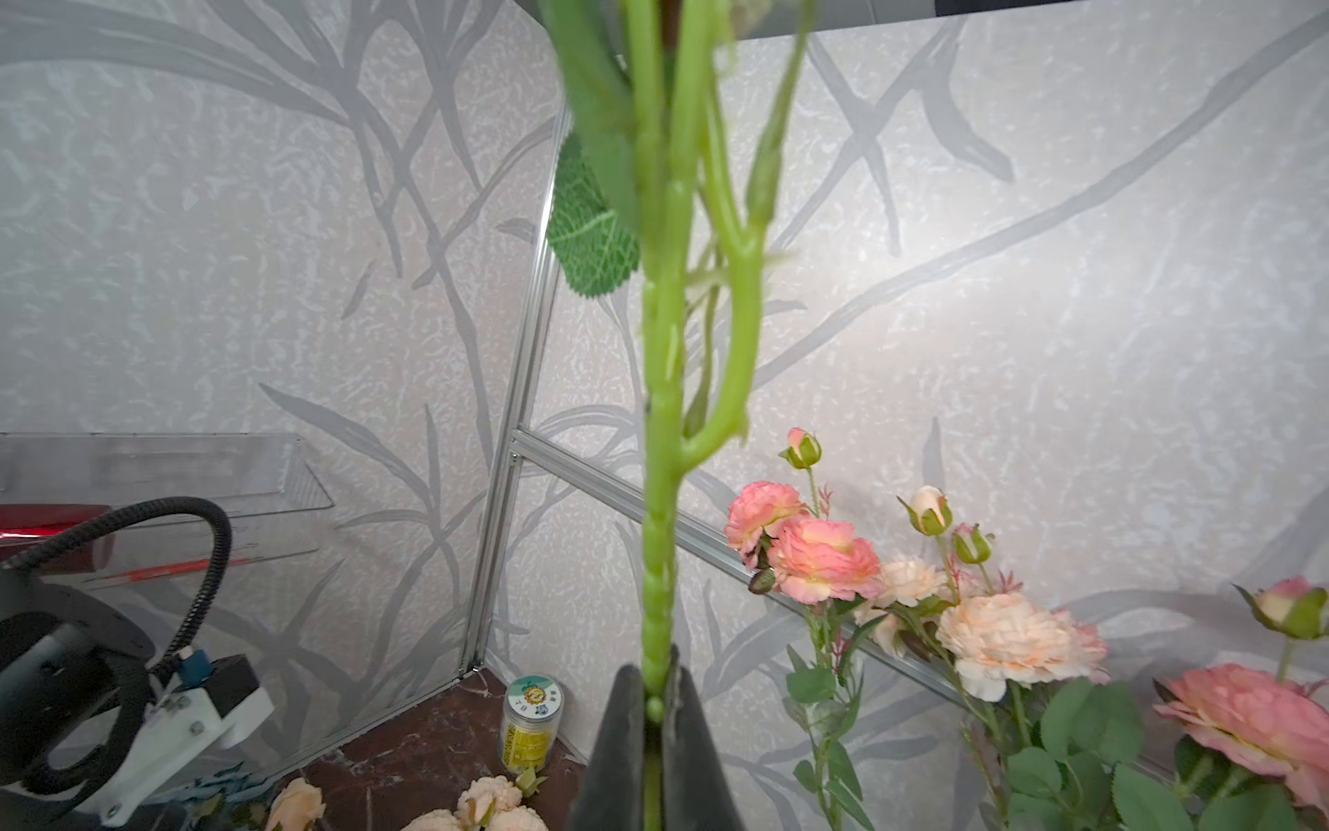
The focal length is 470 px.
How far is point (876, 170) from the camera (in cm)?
48.4
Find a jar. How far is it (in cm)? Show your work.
Location: (533, 702)
Edge pixels: (502, 721), (557, 729)
Size in pixels = √((557 - 502)² + (729 - 721)²) = 56 px
Physical size ≈ 7.6 cm
Distance from the camera = focal length · physical size / size in pixels = 470 · 7.6 / 56 = 63.8 cm
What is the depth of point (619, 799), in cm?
6.2
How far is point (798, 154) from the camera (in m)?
0.527
